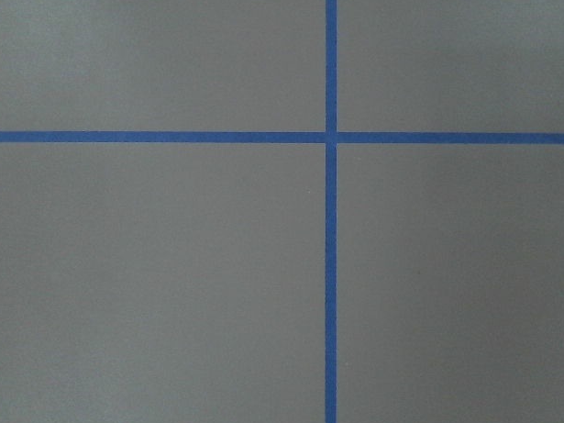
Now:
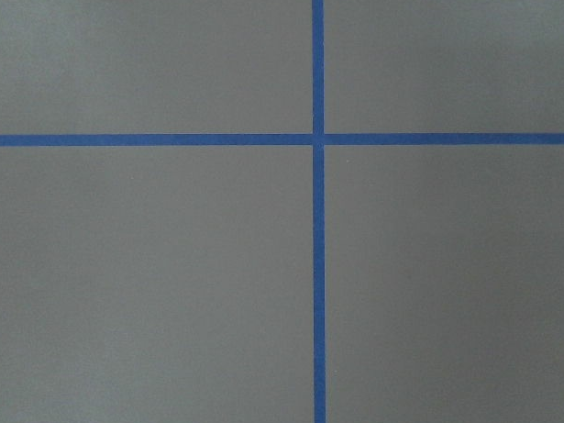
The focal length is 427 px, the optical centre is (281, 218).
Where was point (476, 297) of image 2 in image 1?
[484, 293]
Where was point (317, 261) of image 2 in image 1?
[329, 255]
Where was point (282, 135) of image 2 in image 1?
[295, 133]
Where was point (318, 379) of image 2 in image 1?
[329, 372]
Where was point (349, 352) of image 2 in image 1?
[360, 346]
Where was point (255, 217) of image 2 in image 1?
[269, 213]
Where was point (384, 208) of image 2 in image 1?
[395, 205]
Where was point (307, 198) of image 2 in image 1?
[320, 195]
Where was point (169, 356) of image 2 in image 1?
[183, 348]
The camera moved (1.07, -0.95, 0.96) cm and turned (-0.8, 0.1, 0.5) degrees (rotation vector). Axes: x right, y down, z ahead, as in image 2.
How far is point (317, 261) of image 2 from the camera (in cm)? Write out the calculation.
In image 1: (329, 255)
Lens distortion: small
Without the rotation = (329, 255) rotated by (0.8, -0.1, -0.5) degrees = (328, 249)
Shift in y = 249 - 261 = -12 px
Pixels from centre = 249 - 218 = 31 px
Depth = (focal length * move down - pixels from centre * move ahead) / shift = (427 * (-0.95) - 31 * 0.96) / (-12) = (-405.65 - 29.76) / (-12) = -435.41 / (-12) = 36.3 cm
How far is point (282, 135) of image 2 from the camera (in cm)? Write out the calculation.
In image 1: (295, 133)
Lens distortion: small
Without the rotation = (295, 133) rotated by (0.8, -0.1, -0.5) degrees = (294, 127)
Shift in x = 294 - 282 = 12 px
Pixels from centre = 294 - 281 = 13 px
Depth = (focal length * move right - pixels from centre * move ahead) / shift = (427 * 1.07 - 13 * 0.96) / 12 = (456.89 - 12.48) / 12 = 444.41 / 12 = 37.0 cm
